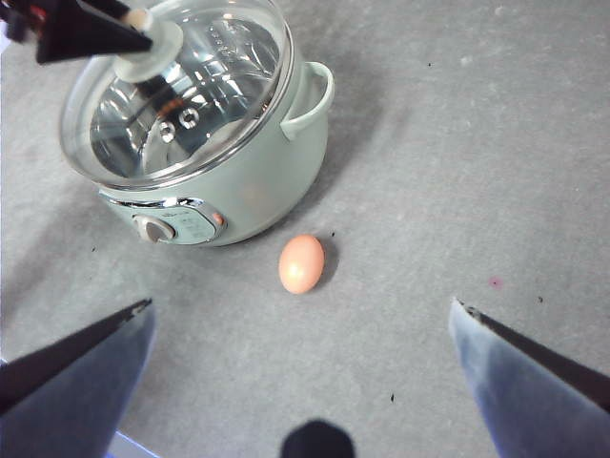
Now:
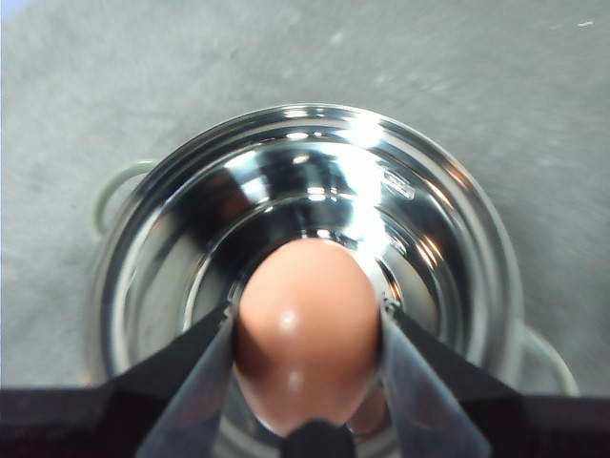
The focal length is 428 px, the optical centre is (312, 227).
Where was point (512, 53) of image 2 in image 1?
out of view
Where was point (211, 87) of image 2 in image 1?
hidden
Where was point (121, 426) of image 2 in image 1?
on the gripper
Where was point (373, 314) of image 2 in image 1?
moved
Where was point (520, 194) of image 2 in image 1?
[341, 51]
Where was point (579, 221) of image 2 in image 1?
[378, 52]
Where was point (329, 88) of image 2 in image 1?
hidden
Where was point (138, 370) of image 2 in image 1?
on the gripper
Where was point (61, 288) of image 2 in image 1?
[62, 207]
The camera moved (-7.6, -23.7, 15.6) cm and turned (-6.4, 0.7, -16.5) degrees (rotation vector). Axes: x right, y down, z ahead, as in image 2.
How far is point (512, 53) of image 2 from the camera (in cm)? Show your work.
Match in image 1: out of view, so can't triangulate
Depth ≈ 42.5 cm
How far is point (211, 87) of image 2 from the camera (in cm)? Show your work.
Match in image 1: hidden, so can't triangulate
Depth ≈ 46.4 cm
